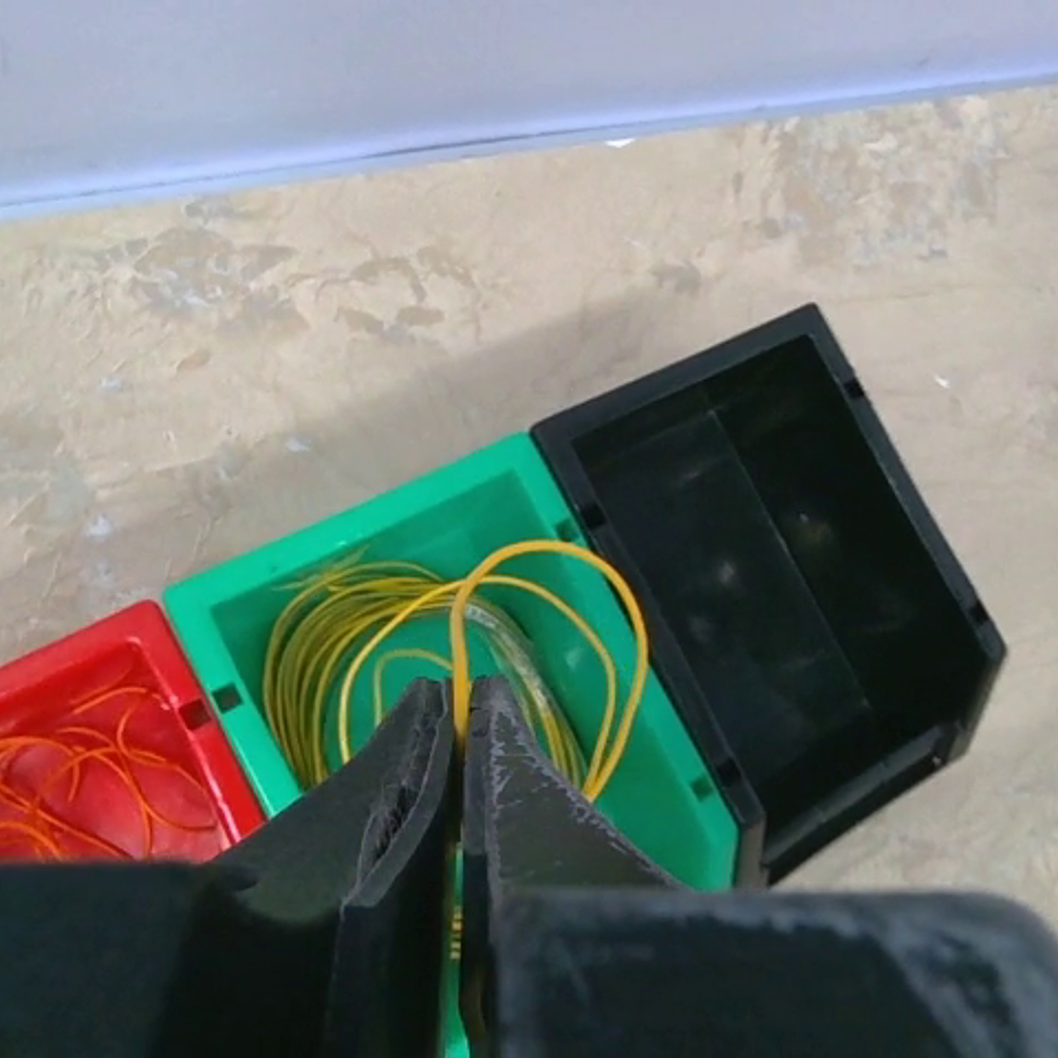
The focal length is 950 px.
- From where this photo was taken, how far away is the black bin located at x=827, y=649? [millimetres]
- roughly 396 millimetres
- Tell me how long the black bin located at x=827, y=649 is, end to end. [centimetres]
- roughly 18.0 centimetres
